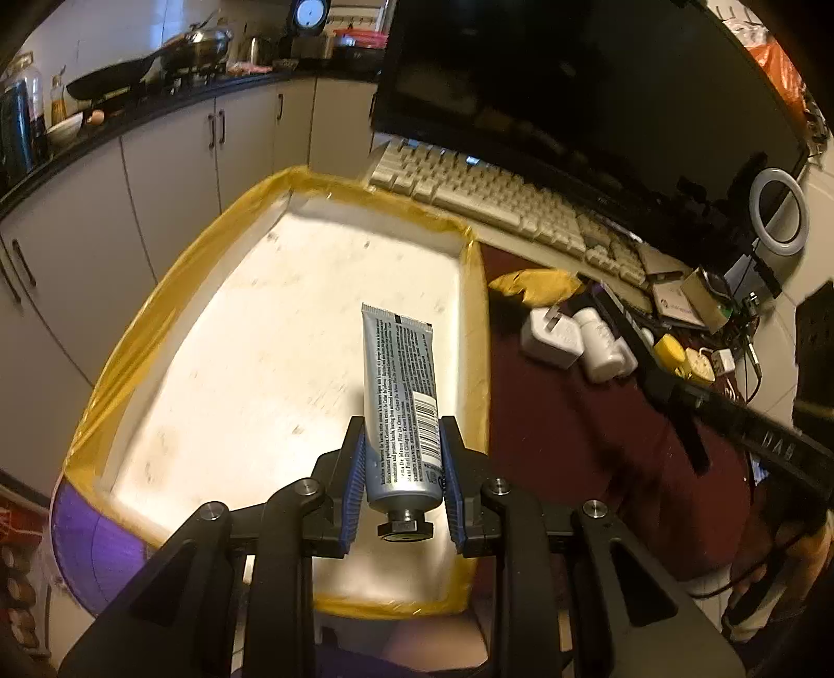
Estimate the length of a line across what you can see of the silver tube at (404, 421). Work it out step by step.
Physical size ≈ 2.5 cm
Endpoints: (364, 423), (437, 421)
Size in pixels = √((437 - 364)² + (423 - 421)²) = 73 px
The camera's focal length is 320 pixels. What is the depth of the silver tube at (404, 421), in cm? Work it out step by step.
Depth = focal length × physical size / size in pixels = 320 × 2.5 / 73 = 11.0 cm
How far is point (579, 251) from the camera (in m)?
0.342
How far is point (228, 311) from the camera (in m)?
0.191
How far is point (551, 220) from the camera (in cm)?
35.3
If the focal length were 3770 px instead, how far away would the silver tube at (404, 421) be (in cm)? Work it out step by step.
Depth = focal length × physical size / size in pixels = 3770 × 2.5 / 73 = 129.1 cm
